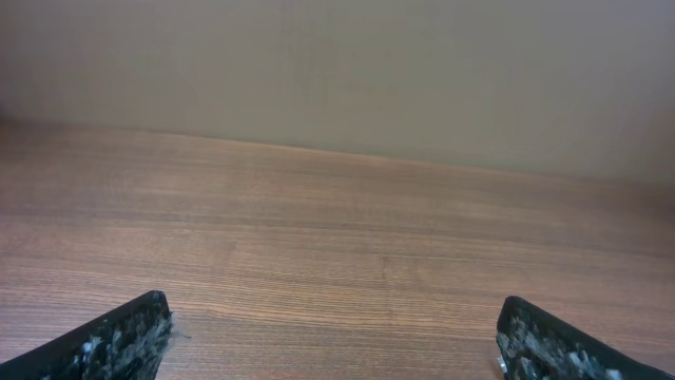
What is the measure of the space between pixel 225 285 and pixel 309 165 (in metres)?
0.282

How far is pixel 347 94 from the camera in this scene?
0.587 m

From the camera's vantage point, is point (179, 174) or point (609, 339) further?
point (179, 174)

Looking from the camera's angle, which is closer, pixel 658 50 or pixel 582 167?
pixel 658 50

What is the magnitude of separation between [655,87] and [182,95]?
0.816m

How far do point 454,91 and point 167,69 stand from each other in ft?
1.582

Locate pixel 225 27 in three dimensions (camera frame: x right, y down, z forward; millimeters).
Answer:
(-177, -255, 531)

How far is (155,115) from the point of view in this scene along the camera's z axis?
0.594 meters

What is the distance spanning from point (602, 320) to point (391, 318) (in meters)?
0.221

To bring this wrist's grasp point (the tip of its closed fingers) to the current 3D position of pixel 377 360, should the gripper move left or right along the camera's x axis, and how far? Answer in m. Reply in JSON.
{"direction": "right", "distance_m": 0.032}

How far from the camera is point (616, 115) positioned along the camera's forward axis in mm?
612

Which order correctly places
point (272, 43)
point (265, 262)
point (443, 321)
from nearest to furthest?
point (443, 321) → point (265, 262) → point (272, 43)

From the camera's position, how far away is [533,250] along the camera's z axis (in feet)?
1.415

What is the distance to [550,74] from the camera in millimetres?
574

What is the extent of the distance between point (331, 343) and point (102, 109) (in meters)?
0.568

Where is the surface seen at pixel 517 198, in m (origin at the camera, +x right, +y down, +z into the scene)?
(0.291, 0.013, 0.552)

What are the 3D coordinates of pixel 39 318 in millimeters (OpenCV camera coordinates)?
(-236, 101, 267)

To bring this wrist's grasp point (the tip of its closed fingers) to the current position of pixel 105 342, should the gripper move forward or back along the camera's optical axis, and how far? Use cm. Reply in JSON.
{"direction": "back", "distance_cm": 2.6}

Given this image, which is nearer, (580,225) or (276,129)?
(580,225)

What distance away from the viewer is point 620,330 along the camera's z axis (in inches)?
13.14

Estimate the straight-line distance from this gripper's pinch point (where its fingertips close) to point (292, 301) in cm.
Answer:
23.3

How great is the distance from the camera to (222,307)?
0.981 ft

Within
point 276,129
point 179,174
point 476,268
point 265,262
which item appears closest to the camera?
point 265,262

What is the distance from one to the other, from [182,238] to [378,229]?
0.743ft

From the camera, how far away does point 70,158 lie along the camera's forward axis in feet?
1.578

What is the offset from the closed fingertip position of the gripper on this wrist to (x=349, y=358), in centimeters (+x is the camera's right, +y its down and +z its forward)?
(1.0, 10.0, 17.7)

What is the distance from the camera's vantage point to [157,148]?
1.790 ft
